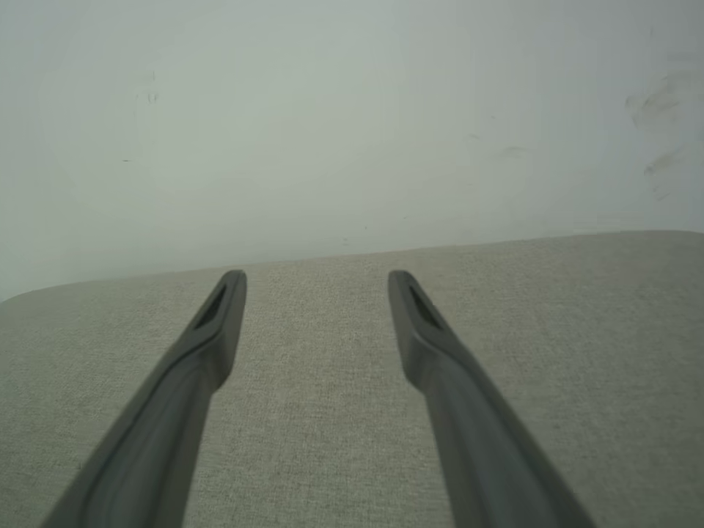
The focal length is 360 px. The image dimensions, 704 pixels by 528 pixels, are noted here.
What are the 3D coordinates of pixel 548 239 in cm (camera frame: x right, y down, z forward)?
(23.7, -3.0, 45.5)

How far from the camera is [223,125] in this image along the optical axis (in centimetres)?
56.7

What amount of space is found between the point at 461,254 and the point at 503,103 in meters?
0.244

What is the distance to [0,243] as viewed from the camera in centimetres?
74.0

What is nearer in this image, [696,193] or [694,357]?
[694,357]

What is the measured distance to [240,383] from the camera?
0.298 metres

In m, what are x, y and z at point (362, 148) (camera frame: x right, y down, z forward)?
(0.017, -0.183, 0.569)

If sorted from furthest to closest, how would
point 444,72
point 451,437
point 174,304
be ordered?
point 444,72 → point 174,304 → point 451,437

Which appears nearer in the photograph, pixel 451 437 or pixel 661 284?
pixel 451 437

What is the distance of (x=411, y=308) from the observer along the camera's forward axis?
0.298 feet

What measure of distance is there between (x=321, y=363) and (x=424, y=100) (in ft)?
1.357

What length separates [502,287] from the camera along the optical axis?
367 millimetres

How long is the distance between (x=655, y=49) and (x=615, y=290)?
0.361m

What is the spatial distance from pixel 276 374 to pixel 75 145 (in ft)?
2.056

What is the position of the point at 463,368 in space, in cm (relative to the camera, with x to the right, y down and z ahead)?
(2.3, 2.1, 7.6)

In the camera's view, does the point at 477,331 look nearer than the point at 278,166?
Yes

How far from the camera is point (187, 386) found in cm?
6.9

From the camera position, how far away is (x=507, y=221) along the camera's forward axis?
609 millimetres

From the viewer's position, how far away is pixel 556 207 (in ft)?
1.938

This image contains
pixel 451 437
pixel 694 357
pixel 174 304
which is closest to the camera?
pixel 451 437

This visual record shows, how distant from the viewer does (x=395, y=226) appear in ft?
2.076

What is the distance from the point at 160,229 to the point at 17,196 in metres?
0.335

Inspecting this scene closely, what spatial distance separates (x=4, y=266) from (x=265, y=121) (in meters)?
0.783
